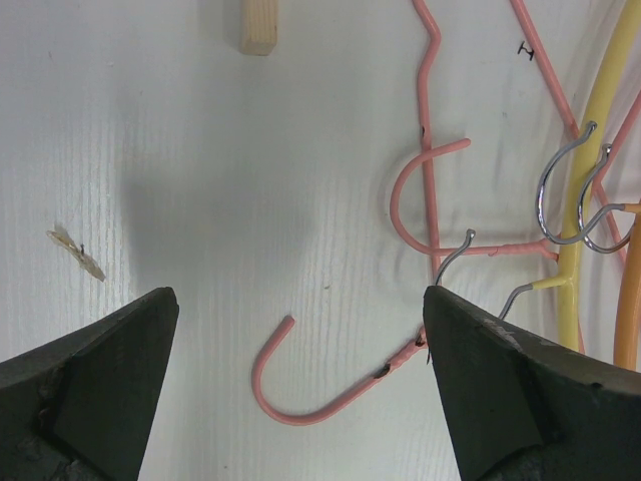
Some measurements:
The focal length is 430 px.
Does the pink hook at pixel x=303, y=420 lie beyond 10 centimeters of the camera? yes
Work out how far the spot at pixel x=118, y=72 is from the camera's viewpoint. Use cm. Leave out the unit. 17.7
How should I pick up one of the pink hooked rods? Grip it gently along its straight part and lift slowly so it doesn't snag on the other hooks.
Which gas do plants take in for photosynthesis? Carbon dioxide
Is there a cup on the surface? No, there isn't.
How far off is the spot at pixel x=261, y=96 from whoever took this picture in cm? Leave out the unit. 19.5
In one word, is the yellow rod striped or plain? Plain
